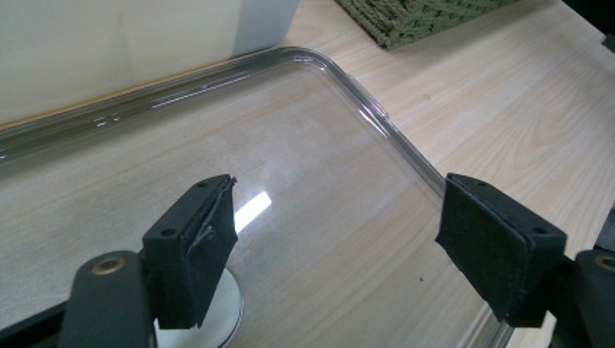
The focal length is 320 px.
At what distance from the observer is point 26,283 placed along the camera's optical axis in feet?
0.360

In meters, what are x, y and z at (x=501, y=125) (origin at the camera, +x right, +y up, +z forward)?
(0.154, 0.039, 0.249)

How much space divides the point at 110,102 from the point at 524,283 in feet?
0.567

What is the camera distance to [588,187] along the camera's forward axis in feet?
0.804

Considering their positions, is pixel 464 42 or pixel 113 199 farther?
pixel 464 42

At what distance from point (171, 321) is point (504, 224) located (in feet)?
0.250

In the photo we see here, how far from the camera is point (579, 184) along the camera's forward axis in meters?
0.244

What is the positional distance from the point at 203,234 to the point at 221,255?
0.015m

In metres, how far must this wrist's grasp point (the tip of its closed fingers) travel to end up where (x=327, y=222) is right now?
0.047

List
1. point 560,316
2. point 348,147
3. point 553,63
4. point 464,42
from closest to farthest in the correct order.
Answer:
point 560,316, point 348,147, point 464,42, point 553,63

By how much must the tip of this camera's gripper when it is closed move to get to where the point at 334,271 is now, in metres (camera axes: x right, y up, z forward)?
(0.003, -0.038, 0.033)

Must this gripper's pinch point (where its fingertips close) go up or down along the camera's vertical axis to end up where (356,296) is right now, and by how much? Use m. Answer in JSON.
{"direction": "down", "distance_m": 0.048}

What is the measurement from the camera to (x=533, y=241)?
0.063 metres

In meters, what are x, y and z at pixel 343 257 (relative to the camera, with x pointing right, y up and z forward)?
(0.017, -0.040, 0.151)

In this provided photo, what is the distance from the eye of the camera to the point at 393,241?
6.45 inches

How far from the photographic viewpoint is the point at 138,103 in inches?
6.13

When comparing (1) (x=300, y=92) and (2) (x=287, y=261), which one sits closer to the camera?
(2) (x=287, y=261)

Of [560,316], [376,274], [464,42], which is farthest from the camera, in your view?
[464,42]

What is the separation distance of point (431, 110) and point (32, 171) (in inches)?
9.12

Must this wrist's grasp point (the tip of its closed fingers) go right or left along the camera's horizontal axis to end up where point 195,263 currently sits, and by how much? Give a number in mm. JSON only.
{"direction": "left", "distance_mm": 35}

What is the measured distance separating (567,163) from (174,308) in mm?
306

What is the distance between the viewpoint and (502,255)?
0.071 meters

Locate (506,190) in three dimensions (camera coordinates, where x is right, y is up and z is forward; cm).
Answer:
(13.6, -1.1, 21.3)

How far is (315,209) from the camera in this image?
15.9 centimetres

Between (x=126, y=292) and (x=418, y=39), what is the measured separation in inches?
11.20

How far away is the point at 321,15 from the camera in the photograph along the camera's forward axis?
24.4 centimetres
